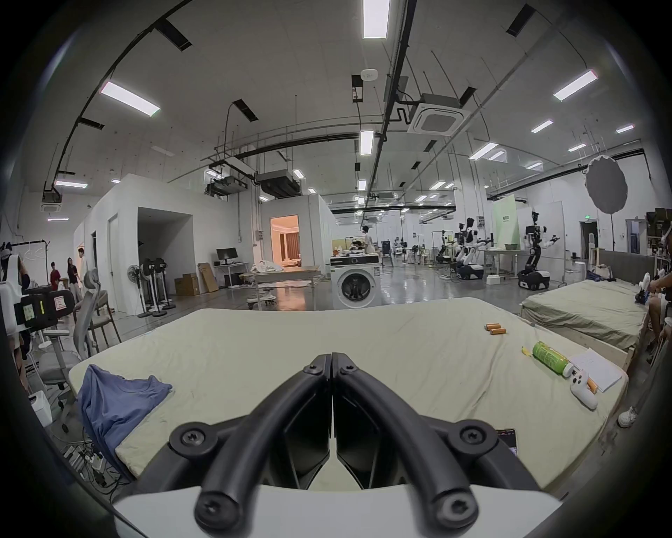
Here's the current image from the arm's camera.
**Question:** For this image, determine the depth of the spot at pixel (x=190, y=362). Give it in cm.
**Answer:** 57 cm.

**Question:** For this image, determine the depth of the spot at pixel (x=479, y=216). Give it in cm.
**Answer:** 590 cm.

**Question:** For this image, determine the depth of the spot at pixel (x=442, y=349). Give it in cm.
**Answer:** 61 cm.

**Question:** For this image, determine the depth of the spot at pixel (x=234, y=408). Give it in cm.
**Answer:** 39 cm.

